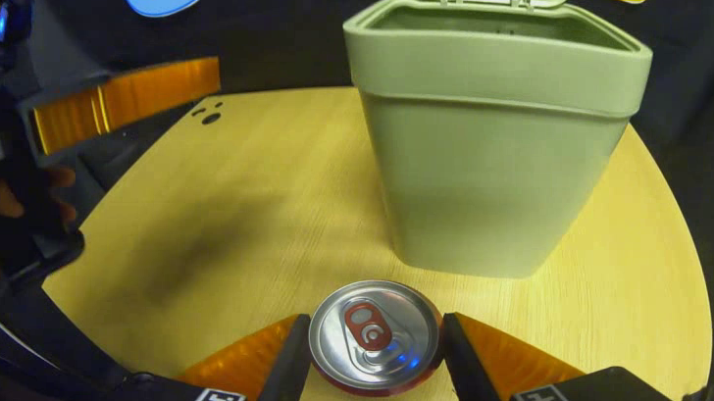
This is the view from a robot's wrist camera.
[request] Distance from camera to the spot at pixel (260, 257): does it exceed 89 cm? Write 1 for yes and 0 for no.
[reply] 0
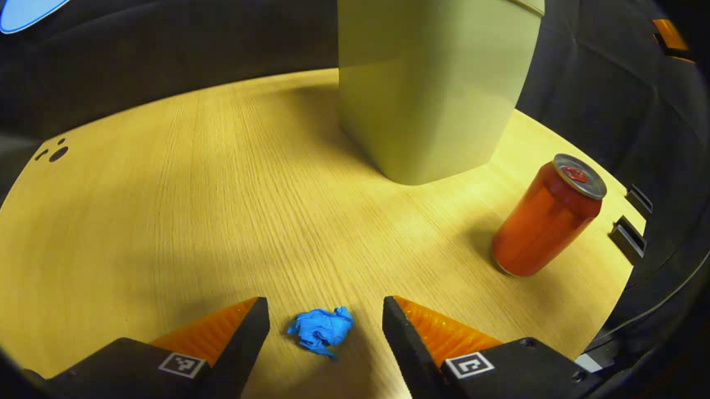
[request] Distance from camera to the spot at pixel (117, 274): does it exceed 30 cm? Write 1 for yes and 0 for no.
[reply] 0
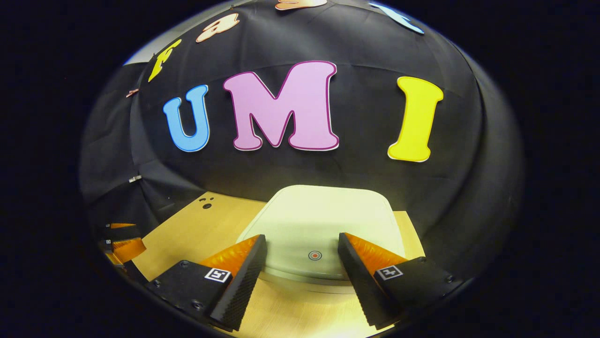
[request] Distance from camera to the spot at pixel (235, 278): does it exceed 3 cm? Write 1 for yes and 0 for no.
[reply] 1
